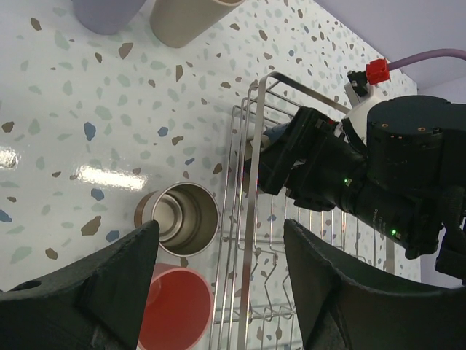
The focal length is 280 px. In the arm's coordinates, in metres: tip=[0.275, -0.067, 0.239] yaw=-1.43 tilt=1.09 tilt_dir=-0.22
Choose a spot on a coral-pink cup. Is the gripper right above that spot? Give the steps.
Coral-pink cup: pixel (178, 310)
Going straight down, the gripper lands at: (120, 220)
Error right in the picture ≈ 0.048 m
Error up in the picture ≈ -0.093 m
Picture right, in the arm's axes = (cos(yaw), sin(yaw)) = (cos(-1.43), sin(-1.43)) = (0.140, -0.990)
Picture up, in the arm's axes = (-sin(yaw), cos(yaw)) = (0.990, 0.140)
Move = error right * picture right + error up * picture up = 0.048 * (0.140, -0.990) + (-0.093) * (0.990, 0.140) = (-0.085, -0.061) m
Target = tip + move = (0.275, -0.067) + (-0.085, -0.061) = (0.190, -0.128) m
Distance to move = sqrt((-0.085)^2 + (-0.061)^2) = 0.105 m
Lined up (within 0.02 m)? 0.105 >= 0.02, so no
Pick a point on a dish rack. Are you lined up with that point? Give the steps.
Dish rack: pixel (255, 313)
Going straight down, the gripper lands at: (120, 220)
Error right in the picture ≈ 0.205 m
Error up in the picture ≈ -0.142 m
Picture right, in the arm's axes = (cos(yaw), sin(yaw)) = (cos(-1.43), sin(-1.43)) = (0.140, -0.990)
Picture up, in the arm's axes = (-sin(yaw), cos(yaw)) = (0.990, 0.140)
Move = error right * picture right + error up * picture up = 0.205 * (0.140, -0.990) + (-0.142) * (0.990, 0.140) = (-0.112, -0.223) m
Target = tip + move = (0.275, -0.067) + (-0.112, -0.223) = (0.163, -0.290) m
Distance to move = sqrt((-0.112)^2 + (-0.223)^2) = 0.250 m
Lined up (within 0.02 m)? 0.250 >= 0.02, so no
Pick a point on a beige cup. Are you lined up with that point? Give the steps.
Beige cup: pixel (178, 21)
Going straight down, the gripper lands at: (120, 220)
Error right in the picture ≈ 0.038 m
Error up in the picture ≈ 0.235 m
Picture right, in the arm's axes = (cos(yaw), sin(yaw)) = (cos(-1.43), sin(-1.43)) = (0.140, -0.990)
Picture up, in the arm's axes = (-sin(yaw), cos(yaw)) = (0.990, 0.140)
Move = error right * picture right + error up * picture up = 0.038 * (0.140, -0.990) + 0.235 * (0.990, 0.140) = (0.238, -0.005) m
Target = tip + move = (0.275, -0.067) + (0.238, -0.005) = (0.513, -0.072) m
Distance to move = sqrt(0.238^2 + (-0.005)^2) = 0.238 m
Lined up (within 0.02 m)? 0.238 >= 0.02, so no
